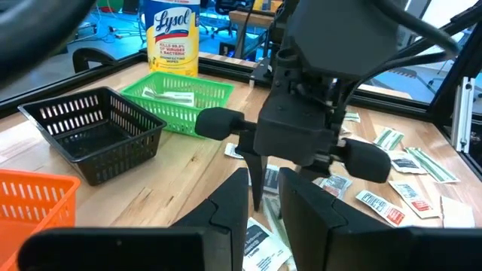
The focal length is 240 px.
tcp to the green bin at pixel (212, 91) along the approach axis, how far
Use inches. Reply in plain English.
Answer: The forward distance from the fingertips along the tool axis to the green bin at pixel (212, 91) is 14.2 inches.
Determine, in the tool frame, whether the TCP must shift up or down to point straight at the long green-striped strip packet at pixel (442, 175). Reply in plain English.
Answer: For pointing at the long green-striped strip packet at pixel (442, 175), the required vertical shift in the end effector's frame is down.
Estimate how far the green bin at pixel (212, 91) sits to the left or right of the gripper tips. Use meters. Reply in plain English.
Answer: Measured sideways from the fingers, the position of the green bin at pixel (212, 91) is 0.068 meters to the left.
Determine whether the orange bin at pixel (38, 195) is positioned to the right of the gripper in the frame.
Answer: Nope
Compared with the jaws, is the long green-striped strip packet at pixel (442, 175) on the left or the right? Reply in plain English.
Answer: The long green-striped strip packet at pixel (442, 175) lies to the gripper's right.
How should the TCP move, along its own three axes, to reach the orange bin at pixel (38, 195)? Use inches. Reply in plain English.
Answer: In the gripper's own frame, the offset from the fingertips to the orange bin at pixel (38, 195) is 7.7 inches to the left, 2.7 inches down and 3.5 inches forward.
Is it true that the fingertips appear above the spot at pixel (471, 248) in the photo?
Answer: Yep.
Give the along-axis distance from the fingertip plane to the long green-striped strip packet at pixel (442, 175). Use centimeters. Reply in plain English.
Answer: The along-axis distance from the fingertips to the long green-striped strip packet at pixel (442, 175) works out to 23.7 centimeters.
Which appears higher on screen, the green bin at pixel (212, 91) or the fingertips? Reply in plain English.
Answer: The green bin at pixel (212, 91) is higher in the 2D image.
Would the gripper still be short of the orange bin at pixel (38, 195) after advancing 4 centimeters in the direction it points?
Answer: Yep
